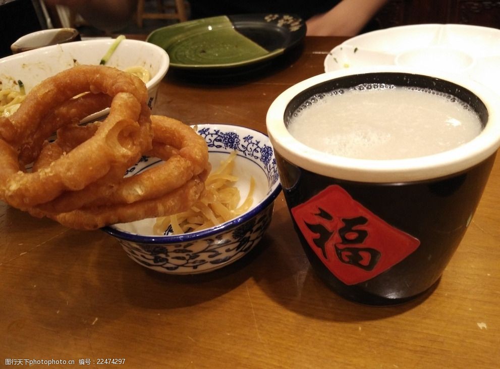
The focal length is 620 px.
The real width of the blue and white porcelain bowl located at (221, 234) is roughly 3.5 in.
At its longest, the milky white soy drink located at (383, 122) measures roughly 3.6 in.
At full length, the green ceramic plate located at (228, 40) measures close to 6.6 in.
